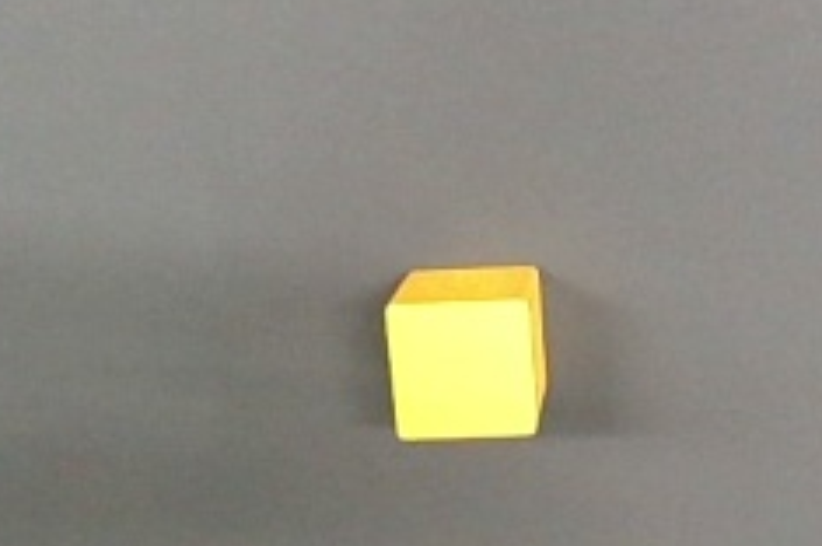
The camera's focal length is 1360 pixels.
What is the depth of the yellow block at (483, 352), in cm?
48.0
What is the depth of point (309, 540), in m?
0.546
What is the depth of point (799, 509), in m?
0.534
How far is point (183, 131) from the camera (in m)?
0.508
